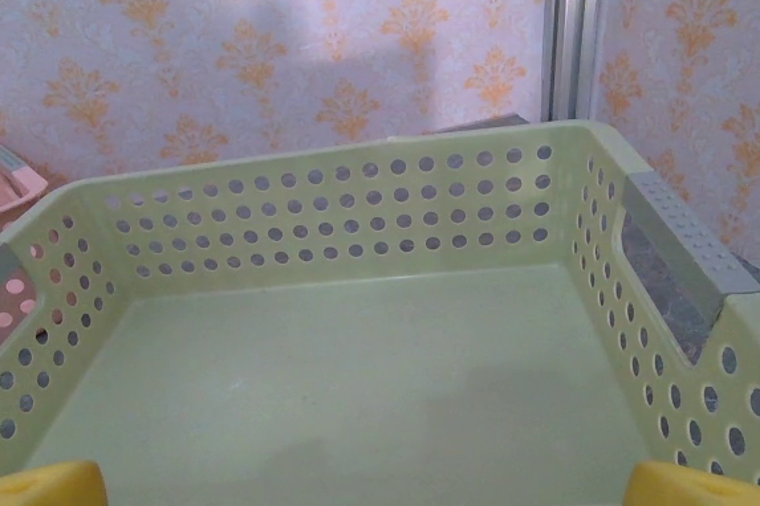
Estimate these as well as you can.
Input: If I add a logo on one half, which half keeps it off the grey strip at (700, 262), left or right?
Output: Left.
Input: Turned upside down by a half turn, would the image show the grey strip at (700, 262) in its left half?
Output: Yes.
